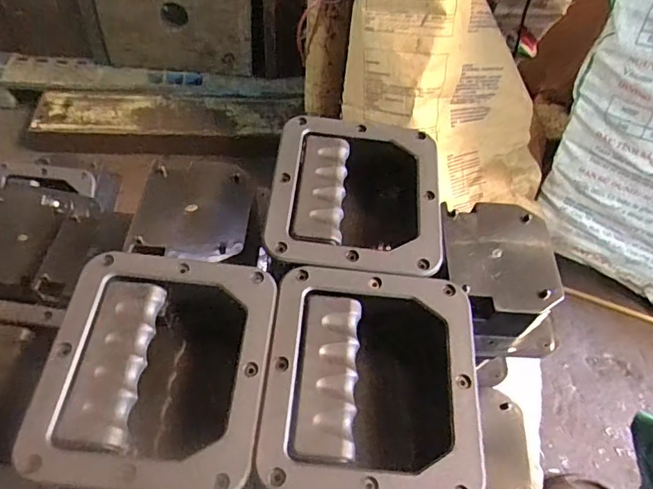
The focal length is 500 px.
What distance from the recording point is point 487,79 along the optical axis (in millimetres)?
850

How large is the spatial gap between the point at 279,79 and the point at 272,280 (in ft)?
3.058

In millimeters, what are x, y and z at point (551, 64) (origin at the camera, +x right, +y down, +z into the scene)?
(524, -421, 1174)

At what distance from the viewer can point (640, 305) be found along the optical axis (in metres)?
1.014

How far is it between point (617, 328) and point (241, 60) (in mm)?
969

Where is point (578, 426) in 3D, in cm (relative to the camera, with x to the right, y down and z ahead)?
(43.9, 31.7, 87.8)

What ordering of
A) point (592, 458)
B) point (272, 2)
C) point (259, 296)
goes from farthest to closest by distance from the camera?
point (272, 2), point (592, 458), point (259, 296)

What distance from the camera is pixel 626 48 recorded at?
0.749 meters

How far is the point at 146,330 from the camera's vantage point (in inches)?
12.91

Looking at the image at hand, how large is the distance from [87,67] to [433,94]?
0.810m

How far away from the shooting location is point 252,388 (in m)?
0.314

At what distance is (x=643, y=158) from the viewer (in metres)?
0.826

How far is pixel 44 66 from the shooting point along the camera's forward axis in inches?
44.12

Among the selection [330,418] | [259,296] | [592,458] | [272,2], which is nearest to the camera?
[330,418]

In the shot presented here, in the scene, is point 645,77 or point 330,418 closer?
point 330,418

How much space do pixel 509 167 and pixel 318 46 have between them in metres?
0.436

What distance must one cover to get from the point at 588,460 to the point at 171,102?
107.9cm

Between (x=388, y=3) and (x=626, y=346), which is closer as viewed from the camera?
(x=388, y=3)

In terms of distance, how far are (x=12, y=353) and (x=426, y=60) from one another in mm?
673

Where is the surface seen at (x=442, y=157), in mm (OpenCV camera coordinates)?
(202, -152, 876)

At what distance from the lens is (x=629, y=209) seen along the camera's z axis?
2.939 feet

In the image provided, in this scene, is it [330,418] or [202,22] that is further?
[202,22]

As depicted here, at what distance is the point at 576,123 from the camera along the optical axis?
0.862 meters
